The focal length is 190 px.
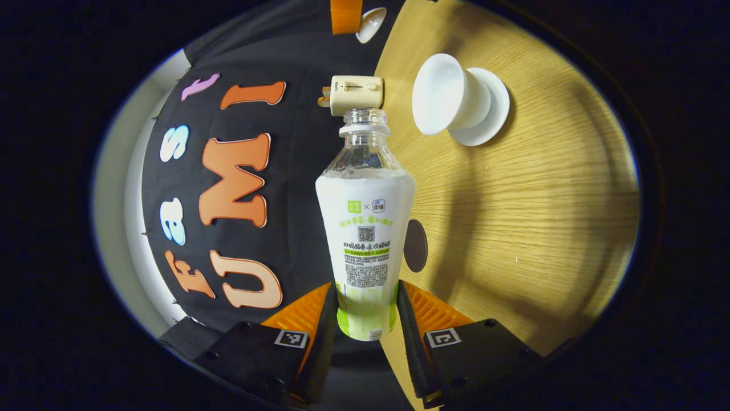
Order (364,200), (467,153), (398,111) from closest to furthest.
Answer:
(364,200)
(467,153)
(398,111)

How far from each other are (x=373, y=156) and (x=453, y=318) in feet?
0.377

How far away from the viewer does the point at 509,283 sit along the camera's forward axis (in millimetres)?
105

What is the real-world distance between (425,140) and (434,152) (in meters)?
0.037

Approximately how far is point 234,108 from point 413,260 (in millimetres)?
868

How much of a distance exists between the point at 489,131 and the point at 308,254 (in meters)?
0.614

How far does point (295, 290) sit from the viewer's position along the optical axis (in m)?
0.575

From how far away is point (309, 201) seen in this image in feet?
1.945

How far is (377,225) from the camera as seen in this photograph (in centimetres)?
9.2

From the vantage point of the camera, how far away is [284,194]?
572 millimetres

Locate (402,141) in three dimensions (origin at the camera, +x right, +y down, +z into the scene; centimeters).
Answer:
(7.9, -15.4, 34.6)

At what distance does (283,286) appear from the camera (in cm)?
56.8

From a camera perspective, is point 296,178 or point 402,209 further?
point 296,178

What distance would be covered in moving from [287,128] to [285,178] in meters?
0.210

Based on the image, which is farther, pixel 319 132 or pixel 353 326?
pixel 319 132

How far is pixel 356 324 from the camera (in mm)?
124

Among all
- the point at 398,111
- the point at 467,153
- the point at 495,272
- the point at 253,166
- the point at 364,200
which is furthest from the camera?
the point at 253,166

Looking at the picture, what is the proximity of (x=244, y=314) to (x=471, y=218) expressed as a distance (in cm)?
91.7

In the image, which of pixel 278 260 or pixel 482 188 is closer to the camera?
pixel 482 188

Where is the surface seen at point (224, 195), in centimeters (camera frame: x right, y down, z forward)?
(-50.8, -5.3, 52.2)

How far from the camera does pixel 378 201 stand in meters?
0.087

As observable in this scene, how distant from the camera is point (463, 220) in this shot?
179mm

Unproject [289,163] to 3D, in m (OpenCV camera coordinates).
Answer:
(-0.257, -0.175, 0.576)
